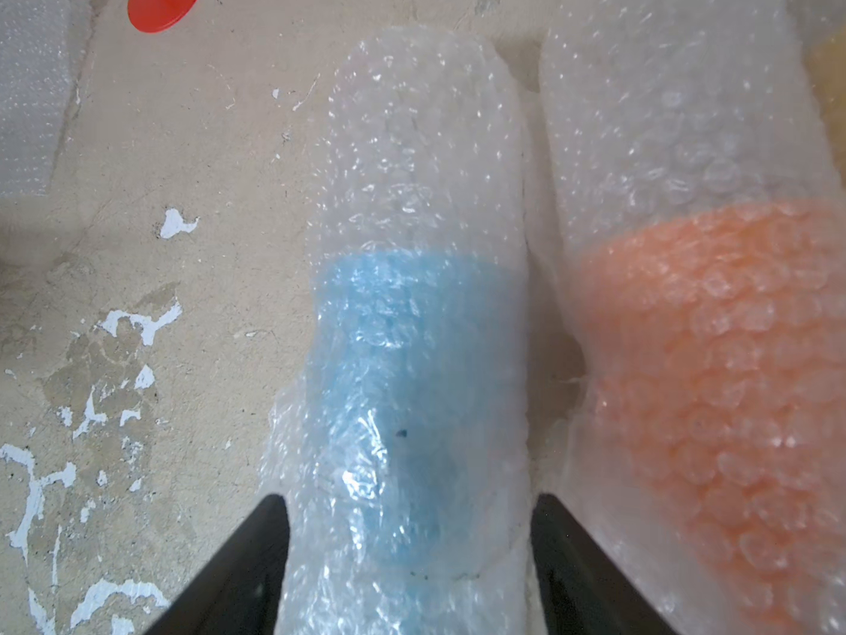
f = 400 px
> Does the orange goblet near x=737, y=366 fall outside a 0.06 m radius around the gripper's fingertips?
Yes
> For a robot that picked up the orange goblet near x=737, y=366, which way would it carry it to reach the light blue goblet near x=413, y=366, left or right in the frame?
Left
